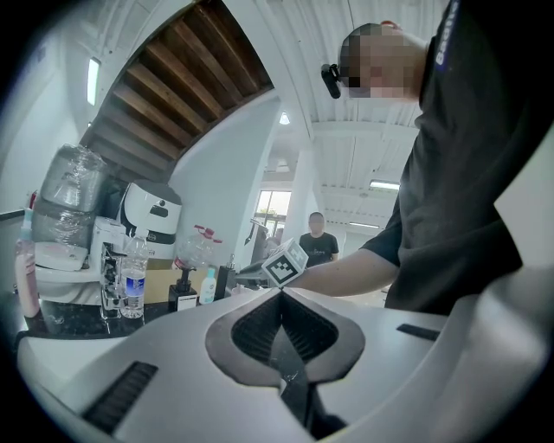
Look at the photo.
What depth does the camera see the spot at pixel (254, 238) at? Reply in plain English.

Relative to the camera, the spot at pixel (254, 238) sits at a depth of 147.3 centimetres.

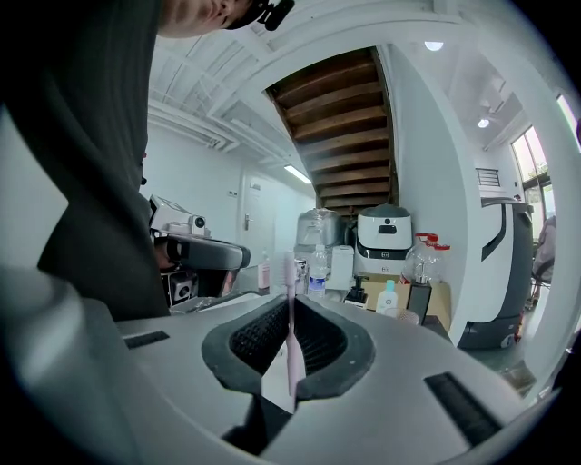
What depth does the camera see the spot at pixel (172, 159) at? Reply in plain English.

Relative to the camera, the spot at pixel (172, 159) sits at a depth of 153.2 centimetres.

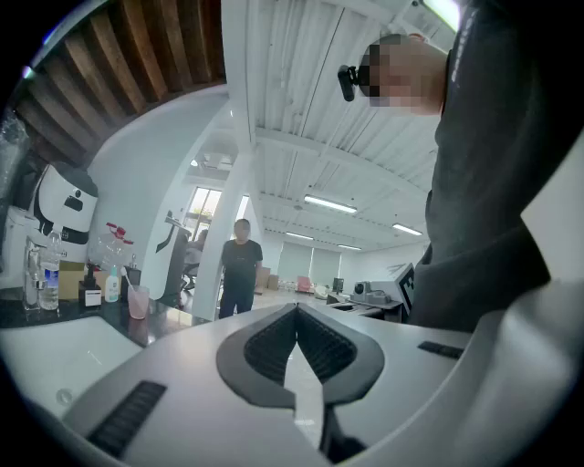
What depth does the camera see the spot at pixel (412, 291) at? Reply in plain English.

Relative to the camera, the spot at pixel (412, 291) sits at a depth of 15.0 centimetres.

